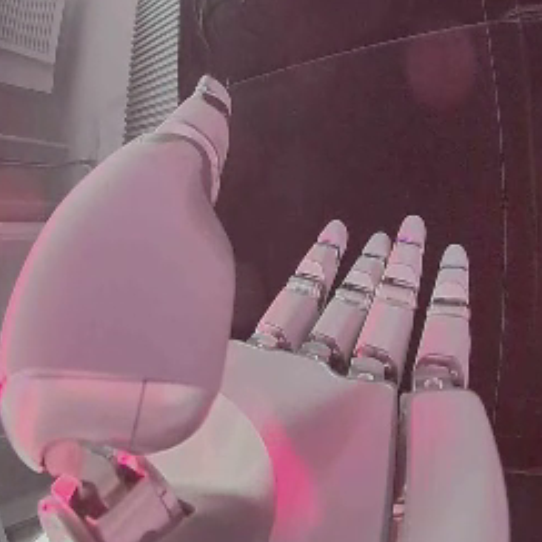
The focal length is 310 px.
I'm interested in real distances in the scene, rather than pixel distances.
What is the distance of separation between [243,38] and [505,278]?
0.922 meters

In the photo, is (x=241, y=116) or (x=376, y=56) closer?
(x=376, y=56)

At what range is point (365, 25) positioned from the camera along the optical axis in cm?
62.2

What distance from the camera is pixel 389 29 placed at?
0.588 meters

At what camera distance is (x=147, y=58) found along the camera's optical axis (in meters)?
1.322

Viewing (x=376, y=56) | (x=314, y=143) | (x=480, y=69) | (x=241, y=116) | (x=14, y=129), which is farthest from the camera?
(x=14, y=129)

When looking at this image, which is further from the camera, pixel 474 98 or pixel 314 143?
pixel 314 143

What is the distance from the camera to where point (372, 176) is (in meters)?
0.658

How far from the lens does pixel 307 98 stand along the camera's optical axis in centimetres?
74.0

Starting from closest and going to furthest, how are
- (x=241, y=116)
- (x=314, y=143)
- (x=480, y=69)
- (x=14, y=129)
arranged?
(x=480, y=69) < (x=314, y=143) < (x=241, y=116) < (x=14, y=129)

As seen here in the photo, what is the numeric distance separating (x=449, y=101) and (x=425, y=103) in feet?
0.177

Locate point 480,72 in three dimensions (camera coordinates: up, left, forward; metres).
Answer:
(0.290, -0.441, 0.480)

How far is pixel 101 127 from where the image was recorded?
1.651 m

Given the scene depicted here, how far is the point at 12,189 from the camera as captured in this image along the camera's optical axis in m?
1.445

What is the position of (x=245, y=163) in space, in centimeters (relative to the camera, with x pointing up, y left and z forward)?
(26.1, 7.7, 89.1)

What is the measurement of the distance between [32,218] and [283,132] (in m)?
1.775

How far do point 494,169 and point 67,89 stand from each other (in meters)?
2.244

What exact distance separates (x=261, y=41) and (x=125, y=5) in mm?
1324

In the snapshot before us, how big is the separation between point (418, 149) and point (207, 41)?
2.785ft

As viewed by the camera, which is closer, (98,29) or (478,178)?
(478,178)

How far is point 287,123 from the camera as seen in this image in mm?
784

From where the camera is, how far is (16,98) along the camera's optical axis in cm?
133.5

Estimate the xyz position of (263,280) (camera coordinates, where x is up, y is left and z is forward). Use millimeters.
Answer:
(-22, 21, 851)
